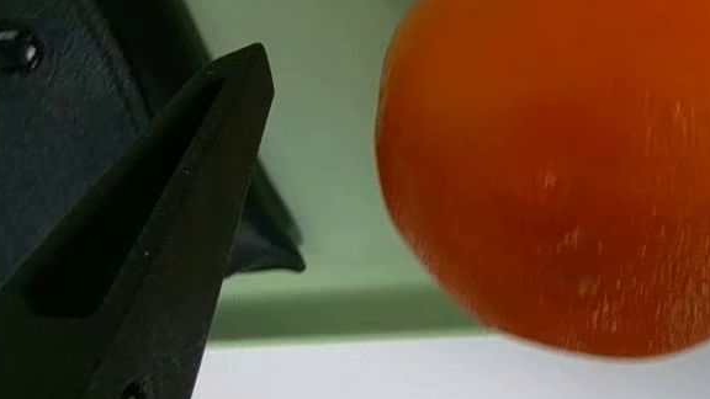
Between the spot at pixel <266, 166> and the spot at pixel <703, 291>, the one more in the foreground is the spot at pixel <703, 291>.
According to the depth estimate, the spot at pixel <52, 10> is 15.3cm from the camera.
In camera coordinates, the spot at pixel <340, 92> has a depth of 18.3cm.
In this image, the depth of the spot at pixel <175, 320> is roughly 9.2cm.
